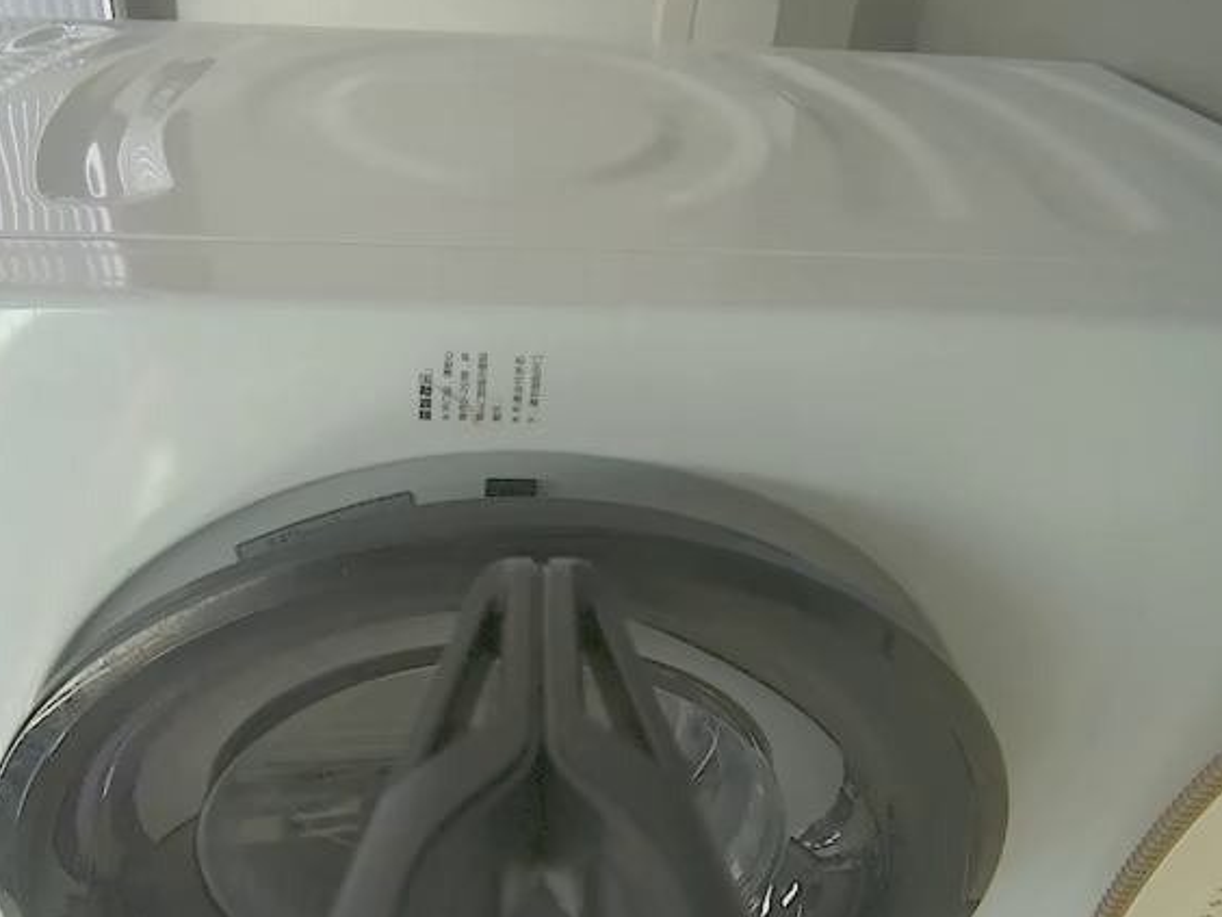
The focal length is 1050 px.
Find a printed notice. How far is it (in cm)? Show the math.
Position in the image: (479, 384)
Endpoints: (417, 386), (544, 386)
Size in the image = 544 - 417 = 127 px
Physical size ≈ 4.7 cm
Depth = focal length * physical size / size in the image = 1050 * 4.7 / 127 = 38.9 cm
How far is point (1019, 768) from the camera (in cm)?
51.3
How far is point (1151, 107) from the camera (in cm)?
63.2
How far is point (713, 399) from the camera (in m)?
0.40
